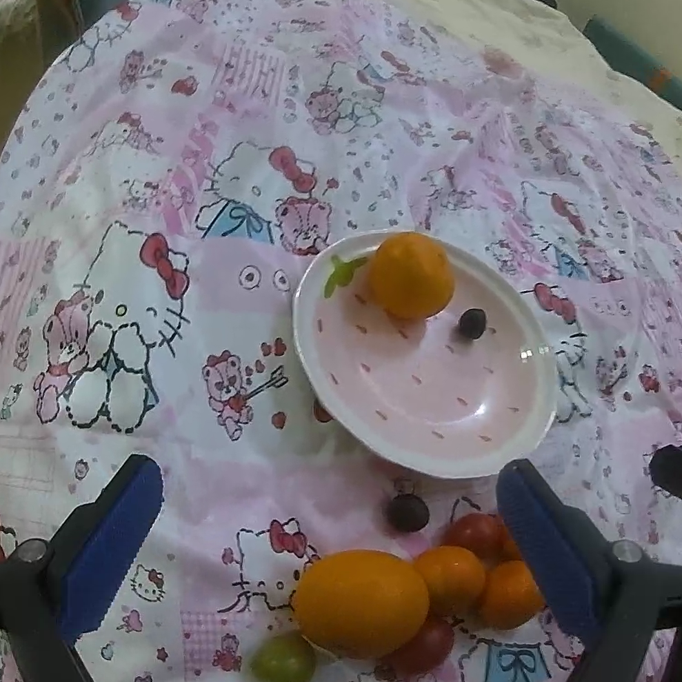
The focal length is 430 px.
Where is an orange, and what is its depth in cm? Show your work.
Location: (412, 281)
Edge pixels: (396, 233), (423, 318)
Size in the image = sqrt((423 - 396)**2 + (318 - 233)**2) = 89 px
Physical size ~ 6.2 cm
Depth = focal length * physical size / size in the image = 430 * 6.2 / 89 = 30.0 cm
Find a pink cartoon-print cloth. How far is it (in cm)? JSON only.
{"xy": [220, 129], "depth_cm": 36.0}
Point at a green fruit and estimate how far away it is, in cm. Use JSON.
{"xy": [285, 661], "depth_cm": 15.7}
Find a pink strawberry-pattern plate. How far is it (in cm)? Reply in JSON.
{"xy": [438, 403], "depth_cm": 28.1}
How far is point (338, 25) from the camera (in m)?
0.483
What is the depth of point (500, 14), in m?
0.884
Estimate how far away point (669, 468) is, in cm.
13.3
